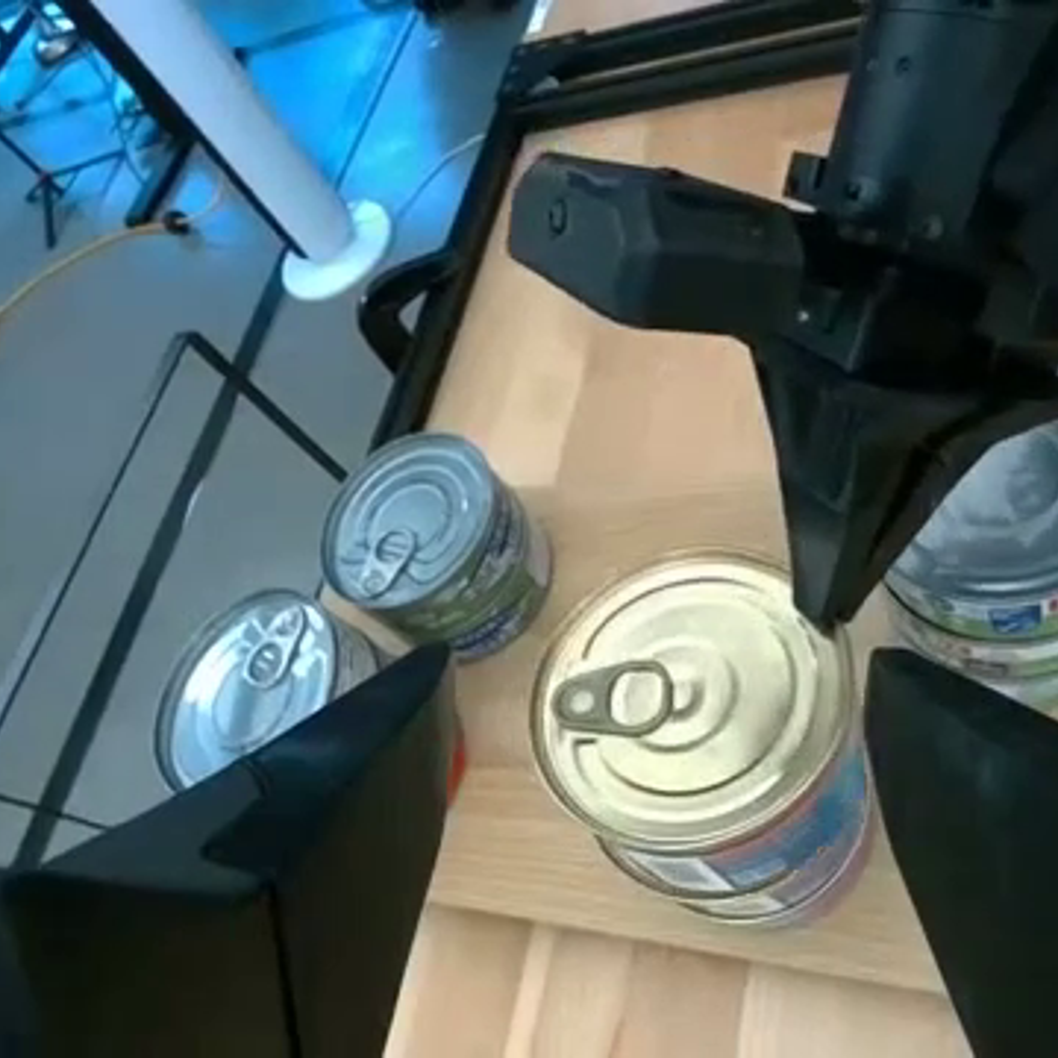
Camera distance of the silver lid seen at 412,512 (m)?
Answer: 0.410 metres.
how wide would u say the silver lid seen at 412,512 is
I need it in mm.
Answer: 84 millimetres.
